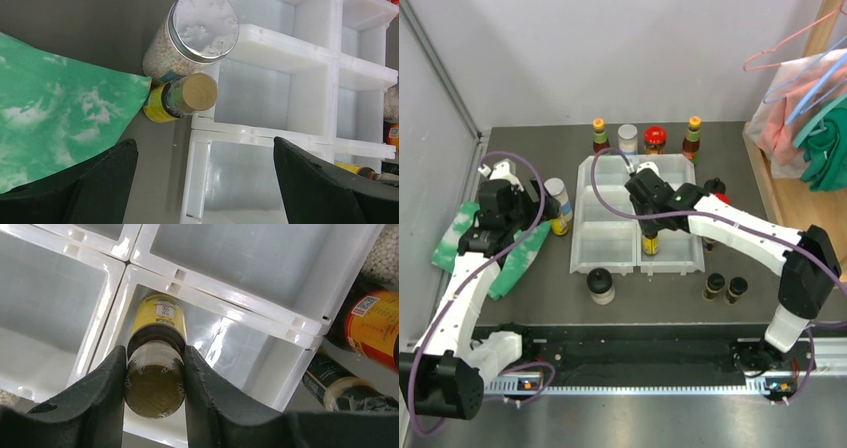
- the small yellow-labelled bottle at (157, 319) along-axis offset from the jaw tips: 2.7 cm.
